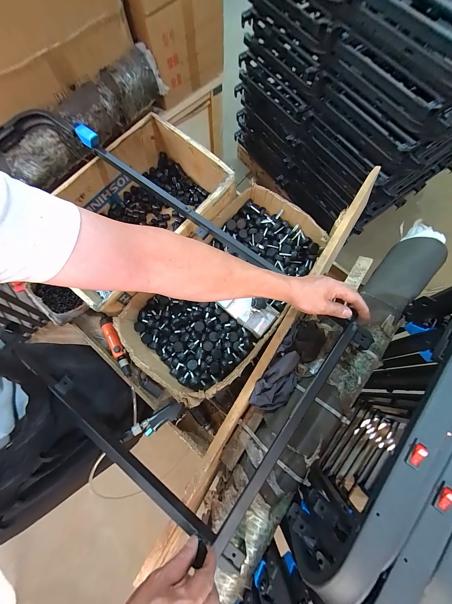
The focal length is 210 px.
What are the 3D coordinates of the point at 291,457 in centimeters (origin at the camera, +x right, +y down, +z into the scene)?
(12.8, 30.4, 41.1)

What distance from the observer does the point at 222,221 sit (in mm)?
629

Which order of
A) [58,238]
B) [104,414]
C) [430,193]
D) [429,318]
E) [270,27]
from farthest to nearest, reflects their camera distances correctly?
[430,193] → [270,27] → [104,414] → [429,318] → [58,238]

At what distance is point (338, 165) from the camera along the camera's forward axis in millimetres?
993

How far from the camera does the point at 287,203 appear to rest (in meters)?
0.604

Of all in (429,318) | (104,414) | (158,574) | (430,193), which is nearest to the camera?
(158,574)

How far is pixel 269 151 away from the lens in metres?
1.318

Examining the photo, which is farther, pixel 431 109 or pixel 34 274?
pixel 431 109

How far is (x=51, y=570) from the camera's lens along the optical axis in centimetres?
105.0

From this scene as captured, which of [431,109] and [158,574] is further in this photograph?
[431,109]

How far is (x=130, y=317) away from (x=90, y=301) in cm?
11.0

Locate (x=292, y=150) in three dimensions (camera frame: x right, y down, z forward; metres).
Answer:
(0.346, -0.788, 1.097)

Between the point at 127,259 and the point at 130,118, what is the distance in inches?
32.62

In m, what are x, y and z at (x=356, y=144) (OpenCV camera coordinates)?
(0.529, -0.635, 0.850)

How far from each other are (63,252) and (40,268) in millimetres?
25

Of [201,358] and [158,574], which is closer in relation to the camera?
[158,574]

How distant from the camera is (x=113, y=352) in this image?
0.644m

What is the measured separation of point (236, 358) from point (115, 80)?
0.946m

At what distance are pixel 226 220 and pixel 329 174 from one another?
0.766m

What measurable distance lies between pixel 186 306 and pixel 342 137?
1007mm

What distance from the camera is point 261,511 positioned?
0.385 metres

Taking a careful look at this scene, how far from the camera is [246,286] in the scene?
36.5 centimetres

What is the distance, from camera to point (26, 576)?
1.074 meters
